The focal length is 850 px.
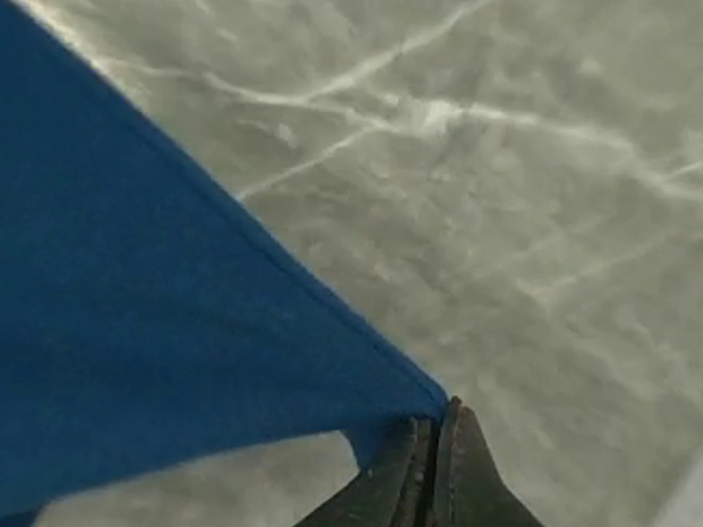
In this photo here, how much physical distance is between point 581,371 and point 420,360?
0.065m

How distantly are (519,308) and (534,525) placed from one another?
23.5 centimetres

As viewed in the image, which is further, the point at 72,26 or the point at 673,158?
the point at 673,158

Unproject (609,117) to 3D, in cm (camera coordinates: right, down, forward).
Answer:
(10.2, -5.8, 32.8)

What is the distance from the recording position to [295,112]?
0.309 meters

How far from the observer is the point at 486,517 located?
9.1cm

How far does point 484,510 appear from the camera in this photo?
9.3cm

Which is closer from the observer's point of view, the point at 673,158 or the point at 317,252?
the point at 317,252

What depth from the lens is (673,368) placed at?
1.080 ft

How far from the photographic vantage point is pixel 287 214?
1.008 ft

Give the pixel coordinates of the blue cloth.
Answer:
(24,241)

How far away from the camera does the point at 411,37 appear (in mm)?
317

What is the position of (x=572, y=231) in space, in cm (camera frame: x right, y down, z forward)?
(8.7, -1.3, 32.4)

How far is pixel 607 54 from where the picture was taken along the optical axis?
329 millimetres

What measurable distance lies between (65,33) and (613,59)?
0.653ft

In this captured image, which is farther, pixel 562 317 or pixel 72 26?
pixel 562 317

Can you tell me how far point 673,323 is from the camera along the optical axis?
12.99 inches

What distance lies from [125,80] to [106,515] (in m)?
0.147
